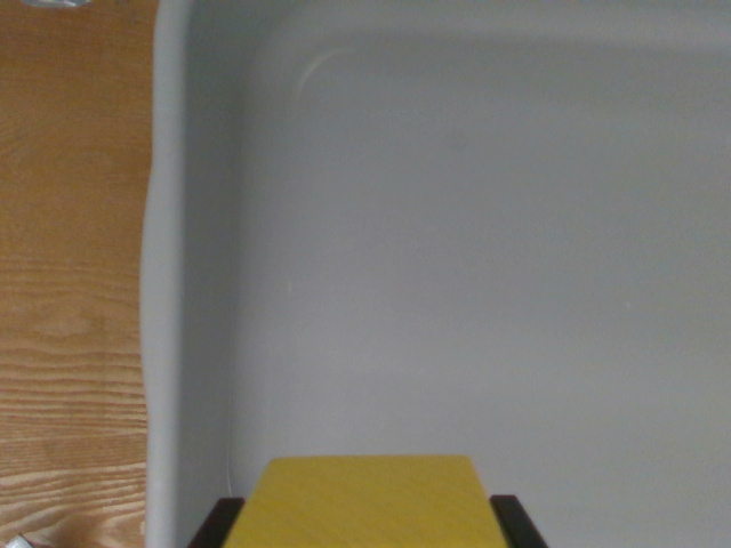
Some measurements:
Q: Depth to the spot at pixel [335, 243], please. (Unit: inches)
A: The camera is 19.0 in from the spot at pixel [335, 243].
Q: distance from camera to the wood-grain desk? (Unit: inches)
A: Roughly 19.6 in from the viewpoint.
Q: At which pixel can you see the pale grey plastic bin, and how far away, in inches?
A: [173, 285], 14.5 in
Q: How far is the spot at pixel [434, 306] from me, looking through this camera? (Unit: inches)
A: 19.2 in, roughly.
